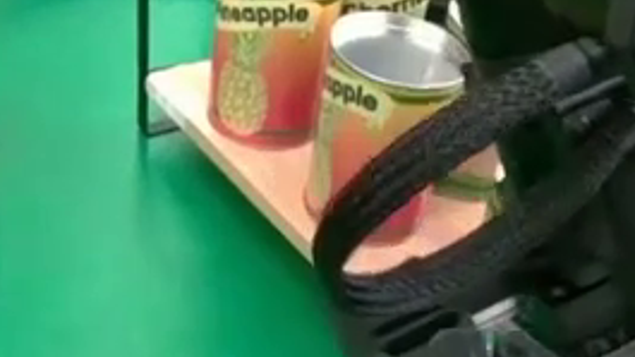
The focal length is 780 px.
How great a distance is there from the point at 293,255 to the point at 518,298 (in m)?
0.246

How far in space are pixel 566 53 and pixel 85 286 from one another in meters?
0.306

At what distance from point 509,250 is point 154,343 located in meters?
0.241

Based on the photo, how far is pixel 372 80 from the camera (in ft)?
1.130

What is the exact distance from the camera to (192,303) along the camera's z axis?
417 mm

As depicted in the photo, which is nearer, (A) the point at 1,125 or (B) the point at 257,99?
(B) the point at 257,99

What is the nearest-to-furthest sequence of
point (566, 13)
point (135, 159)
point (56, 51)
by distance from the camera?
point (566, 13)
point (135, 159)
point (56, 51)

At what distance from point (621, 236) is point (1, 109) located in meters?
0.431

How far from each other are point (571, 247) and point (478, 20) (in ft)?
0.216

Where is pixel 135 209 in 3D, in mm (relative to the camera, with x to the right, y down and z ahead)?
(-102, 19, 465)

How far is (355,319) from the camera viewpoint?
0.221 meters

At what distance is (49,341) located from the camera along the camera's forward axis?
386 millimetres

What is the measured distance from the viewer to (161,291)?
0.420 m

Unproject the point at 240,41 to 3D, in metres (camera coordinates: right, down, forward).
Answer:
(-0.038, -0.070, 0.422)

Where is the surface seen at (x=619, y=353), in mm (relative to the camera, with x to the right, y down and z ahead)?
(90, 52, 223)

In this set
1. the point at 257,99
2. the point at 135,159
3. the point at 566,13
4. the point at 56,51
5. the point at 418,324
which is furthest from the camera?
the point at 56,51

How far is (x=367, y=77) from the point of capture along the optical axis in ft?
1.131

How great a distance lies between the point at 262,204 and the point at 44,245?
11.6cm

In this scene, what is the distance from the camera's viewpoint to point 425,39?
37.5cm

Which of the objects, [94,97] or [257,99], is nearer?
[257,99]

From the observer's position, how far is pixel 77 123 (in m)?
0.520

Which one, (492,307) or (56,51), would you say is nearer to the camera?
(492,307)

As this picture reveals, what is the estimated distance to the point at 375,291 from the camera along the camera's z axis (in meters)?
0.219
